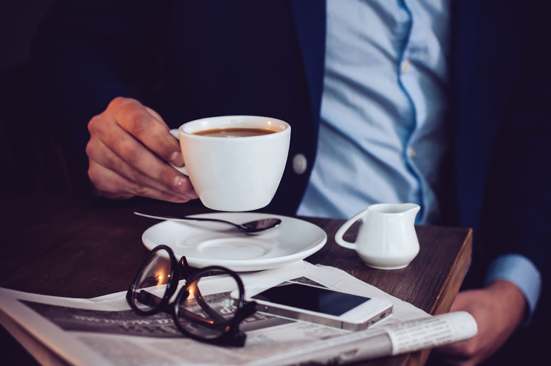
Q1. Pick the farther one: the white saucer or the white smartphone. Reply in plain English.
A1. The white saucer is the farther one.

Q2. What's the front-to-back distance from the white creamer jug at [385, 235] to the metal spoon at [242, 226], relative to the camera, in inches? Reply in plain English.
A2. It's 2.9 inches deeper.

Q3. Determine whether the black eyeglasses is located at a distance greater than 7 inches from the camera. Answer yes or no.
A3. yes

